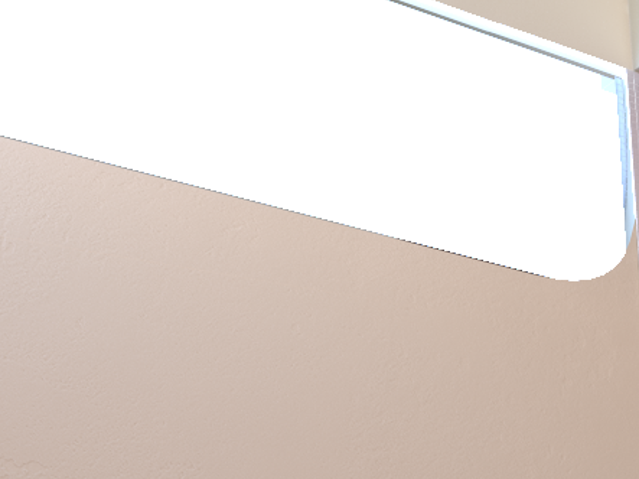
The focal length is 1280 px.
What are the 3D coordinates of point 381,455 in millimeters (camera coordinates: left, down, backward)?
(-107, 370, -2191)

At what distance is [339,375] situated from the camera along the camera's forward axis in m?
2.22

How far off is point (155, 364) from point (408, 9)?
3.45ft

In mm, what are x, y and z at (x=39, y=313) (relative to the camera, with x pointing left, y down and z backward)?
(434, 116, -2025)

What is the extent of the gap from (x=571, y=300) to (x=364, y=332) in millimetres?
497

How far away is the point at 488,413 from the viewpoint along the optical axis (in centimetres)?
233

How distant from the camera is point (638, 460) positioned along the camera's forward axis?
244 cm

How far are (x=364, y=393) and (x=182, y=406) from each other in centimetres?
34

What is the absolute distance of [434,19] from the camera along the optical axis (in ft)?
9.03

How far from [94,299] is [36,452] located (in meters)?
0.27

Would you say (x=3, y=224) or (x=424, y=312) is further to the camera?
(x=424, y=312)

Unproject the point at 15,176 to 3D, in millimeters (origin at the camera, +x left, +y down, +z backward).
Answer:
(491, -101, -2109)

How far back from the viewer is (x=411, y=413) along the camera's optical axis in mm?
2252

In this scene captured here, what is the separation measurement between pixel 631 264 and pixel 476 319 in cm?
44

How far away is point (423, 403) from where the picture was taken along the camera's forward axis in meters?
2.27

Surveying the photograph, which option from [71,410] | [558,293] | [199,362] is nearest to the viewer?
[71,410]

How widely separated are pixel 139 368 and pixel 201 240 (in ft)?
0.88

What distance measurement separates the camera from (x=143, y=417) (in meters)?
2.03

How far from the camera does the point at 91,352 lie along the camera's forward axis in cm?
204

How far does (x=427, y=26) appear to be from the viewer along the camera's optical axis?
278 centimetres

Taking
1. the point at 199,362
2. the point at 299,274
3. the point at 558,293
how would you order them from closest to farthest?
the point at 199,362 → the point at 299,274 → the point at 558,293

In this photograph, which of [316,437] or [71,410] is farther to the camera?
[316,437]
